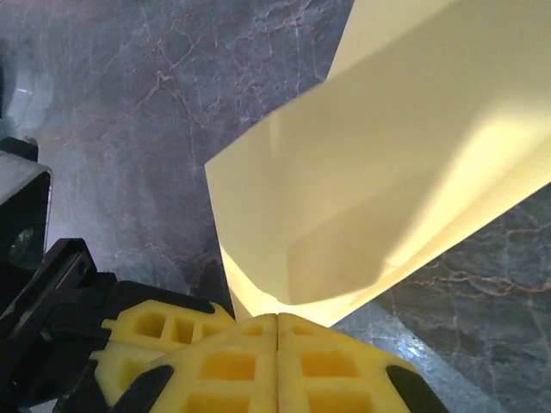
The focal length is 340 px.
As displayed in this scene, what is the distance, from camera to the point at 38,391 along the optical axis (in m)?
0.100

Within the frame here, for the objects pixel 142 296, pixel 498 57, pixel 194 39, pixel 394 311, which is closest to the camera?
pixel 498 57

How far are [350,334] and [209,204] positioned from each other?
8.1cm

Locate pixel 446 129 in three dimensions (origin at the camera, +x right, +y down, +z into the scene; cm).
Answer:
(4.0, -1.8, 7.9)

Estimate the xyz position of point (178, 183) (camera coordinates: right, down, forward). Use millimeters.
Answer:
(-50, -10, 166)

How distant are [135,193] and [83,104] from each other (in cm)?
9.1

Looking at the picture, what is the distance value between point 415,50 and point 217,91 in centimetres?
8.4

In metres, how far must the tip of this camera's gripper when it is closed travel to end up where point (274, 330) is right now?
0.016

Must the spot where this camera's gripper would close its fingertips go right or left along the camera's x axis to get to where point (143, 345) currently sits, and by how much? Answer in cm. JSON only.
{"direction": "left", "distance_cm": 4.4}

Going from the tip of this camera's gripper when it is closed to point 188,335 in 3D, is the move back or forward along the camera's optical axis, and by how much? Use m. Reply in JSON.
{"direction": "forward", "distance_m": 0.031}

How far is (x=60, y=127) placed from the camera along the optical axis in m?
0.271

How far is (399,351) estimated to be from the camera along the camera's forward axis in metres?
0.099

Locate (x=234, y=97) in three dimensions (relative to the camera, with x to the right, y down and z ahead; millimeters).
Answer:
(-18, -42, 134)

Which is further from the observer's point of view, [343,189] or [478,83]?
[343,189]

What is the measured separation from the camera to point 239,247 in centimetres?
14.0

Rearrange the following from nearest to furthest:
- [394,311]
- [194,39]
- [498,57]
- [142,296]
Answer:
[498,57] → [394,311] → [142,296] → [194,39]

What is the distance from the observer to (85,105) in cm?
23.4

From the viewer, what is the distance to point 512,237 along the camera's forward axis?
7.8 cm

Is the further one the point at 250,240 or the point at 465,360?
the point at 250,240

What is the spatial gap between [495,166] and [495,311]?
3.6cm

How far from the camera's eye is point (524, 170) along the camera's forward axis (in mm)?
73

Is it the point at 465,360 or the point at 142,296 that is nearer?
the point at 465,360

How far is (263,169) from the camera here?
0.418 feet

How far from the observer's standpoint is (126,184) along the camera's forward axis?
0.203 meters

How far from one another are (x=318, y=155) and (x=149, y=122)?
0.368ft

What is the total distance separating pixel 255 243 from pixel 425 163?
7.3cm

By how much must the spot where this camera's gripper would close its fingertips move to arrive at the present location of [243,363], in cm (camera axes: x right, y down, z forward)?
(-0.8, -0.1, -2.2)
